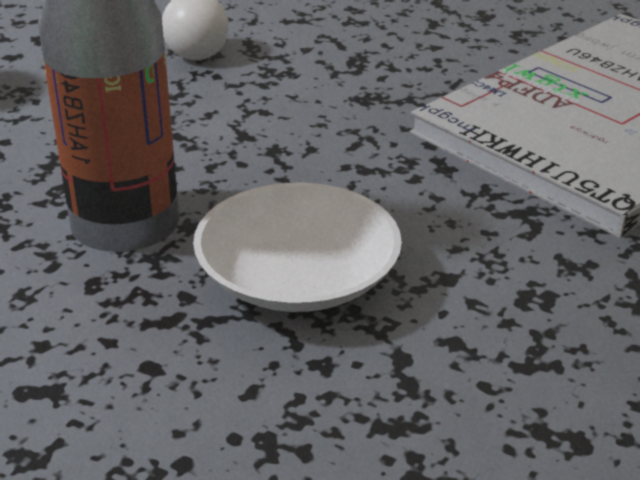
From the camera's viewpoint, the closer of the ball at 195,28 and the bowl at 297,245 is the bowl.
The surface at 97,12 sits 0.41 m from the camera.
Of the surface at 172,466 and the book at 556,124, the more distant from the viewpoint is the book at 556,124.
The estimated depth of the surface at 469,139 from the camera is 0.53 m.
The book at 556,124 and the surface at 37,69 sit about 0.30 m from each other.
